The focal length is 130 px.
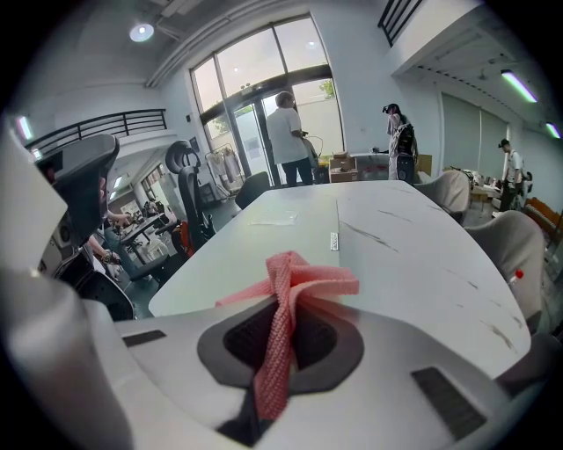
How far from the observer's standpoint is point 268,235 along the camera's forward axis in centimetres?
34.2

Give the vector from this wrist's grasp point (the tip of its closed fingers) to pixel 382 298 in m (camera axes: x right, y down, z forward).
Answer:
(0.143, 0.043, 0.040)

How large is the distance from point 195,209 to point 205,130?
4.082 metres

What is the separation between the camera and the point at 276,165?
3.227m

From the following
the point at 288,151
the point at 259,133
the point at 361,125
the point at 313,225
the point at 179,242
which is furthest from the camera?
the point at 259,133

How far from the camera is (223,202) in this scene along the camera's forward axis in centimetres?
394.1

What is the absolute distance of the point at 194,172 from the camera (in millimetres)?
615

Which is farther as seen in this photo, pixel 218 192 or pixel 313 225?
pixel 218 192

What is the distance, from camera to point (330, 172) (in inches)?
90.16

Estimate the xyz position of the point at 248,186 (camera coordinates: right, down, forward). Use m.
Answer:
(-0.312, -0.374, 1.122)

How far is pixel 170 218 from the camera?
380.2cm

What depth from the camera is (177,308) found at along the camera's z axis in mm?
195

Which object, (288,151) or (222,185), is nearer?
(288,151)

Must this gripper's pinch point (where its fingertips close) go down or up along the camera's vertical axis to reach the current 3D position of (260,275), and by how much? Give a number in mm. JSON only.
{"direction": "down", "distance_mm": 33}

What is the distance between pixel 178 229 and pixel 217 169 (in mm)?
3297

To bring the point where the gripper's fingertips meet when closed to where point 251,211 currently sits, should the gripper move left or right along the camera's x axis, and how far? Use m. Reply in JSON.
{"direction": "left", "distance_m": 0.124}

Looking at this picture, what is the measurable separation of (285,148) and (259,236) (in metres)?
1.543

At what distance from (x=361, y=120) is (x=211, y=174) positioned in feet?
13.140

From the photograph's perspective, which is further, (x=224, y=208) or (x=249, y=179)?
(x=224, y=208)

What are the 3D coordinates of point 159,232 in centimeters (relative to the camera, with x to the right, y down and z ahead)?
(-104.0, 2.8, 87.4)

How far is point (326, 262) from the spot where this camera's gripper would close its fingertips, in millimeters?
144

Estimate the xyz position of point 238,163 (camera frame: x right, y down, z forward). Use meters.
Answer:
(-1.195, -1.732, 3.223)

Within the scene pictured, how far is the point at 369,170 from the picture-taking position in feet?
6.710

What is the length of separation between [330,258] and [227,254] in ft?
0.785

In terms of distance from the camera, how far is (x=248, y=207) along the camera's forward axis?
0.568 meters

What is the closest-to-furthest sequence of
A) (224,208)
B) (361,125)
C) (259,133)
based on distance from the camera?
(361,125) < (259,133) < (224,208)

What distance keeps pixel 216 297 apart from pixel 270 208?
35.8 cm
